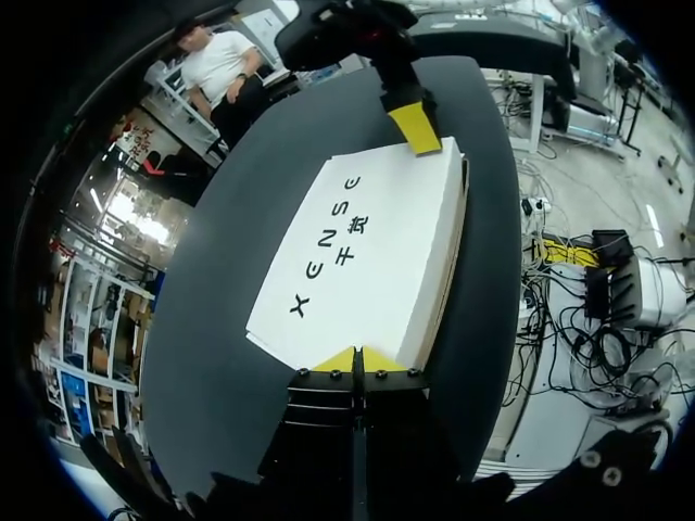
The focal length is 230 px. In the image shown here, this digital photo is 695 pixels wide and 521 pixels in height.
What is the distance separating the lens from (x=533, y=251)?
0.759 m

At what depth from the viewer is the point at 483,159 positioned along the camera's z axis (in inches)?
7.89

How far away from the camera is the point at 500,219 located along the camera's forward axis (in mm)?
172

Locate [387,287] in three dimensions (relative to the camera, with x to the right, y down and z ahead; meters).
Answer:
(0.017, 0.011, 0.130)

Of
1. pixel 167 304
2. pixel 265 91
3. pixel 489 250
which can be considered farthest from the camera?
pixel 265 91

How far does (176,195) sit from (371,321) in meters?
1.892

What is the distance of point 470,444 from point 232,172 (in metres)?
0.653

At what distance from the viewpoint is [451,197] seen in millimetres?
144

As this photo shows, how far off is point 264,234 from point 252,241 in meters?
0.026

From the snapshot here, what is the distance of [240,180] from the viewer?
1.395 ft

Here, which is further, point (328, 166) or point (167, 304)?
point (167, 304)

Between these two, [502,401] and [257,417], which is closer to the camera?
[502,401]

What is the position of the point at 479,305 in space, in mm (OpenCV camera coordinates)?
(93, 28, 156)

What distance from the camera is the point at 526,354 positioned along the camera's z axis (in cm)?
65.1

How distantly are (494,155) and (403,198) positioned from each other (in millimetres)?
147

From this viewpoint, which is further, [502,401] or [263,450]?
[263,450]

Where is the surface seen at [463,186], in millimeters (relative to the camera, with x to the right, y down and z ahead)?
(86, -67, 164)

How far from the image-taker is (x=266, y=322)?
0.161m

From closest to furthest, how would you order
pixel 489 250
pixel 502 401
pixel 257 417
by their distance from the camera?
pixel 502 401, pixel 489 250, pixel 257 417

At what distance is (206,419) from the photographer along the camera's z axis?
222 millimetres

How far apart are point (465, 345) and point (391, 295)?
0.077m

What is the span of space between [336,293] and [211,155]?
326.9 cm

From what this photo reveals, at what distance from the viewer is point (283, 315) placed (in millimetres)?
158
